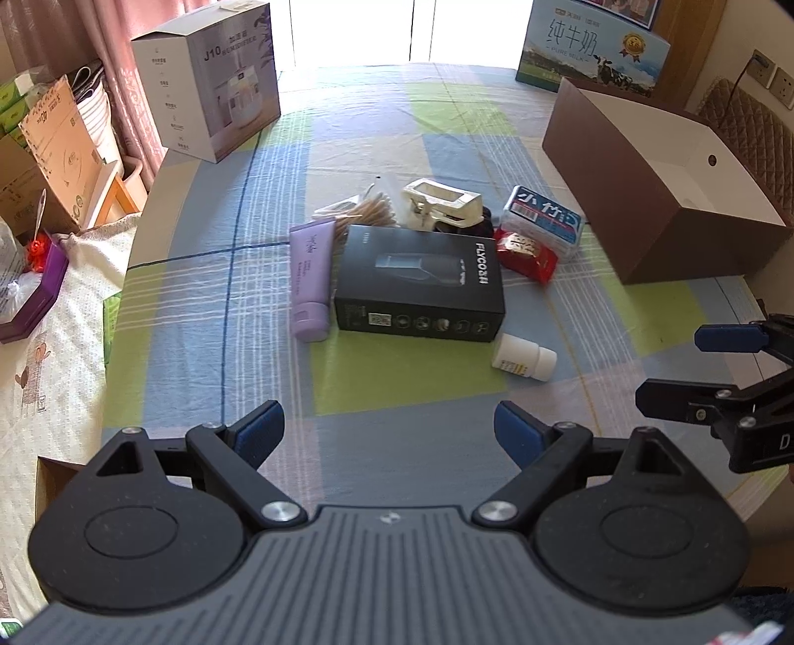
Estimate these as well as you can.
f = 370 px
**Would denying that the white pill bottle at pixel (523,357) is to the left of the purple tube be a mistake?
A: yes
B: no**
B

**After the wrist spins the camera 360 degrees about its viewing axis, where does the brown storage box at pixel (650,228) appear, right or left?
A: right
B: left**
A

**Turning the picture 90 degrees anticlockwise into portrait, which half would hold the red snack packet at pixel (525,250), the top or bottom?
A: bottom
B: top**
B

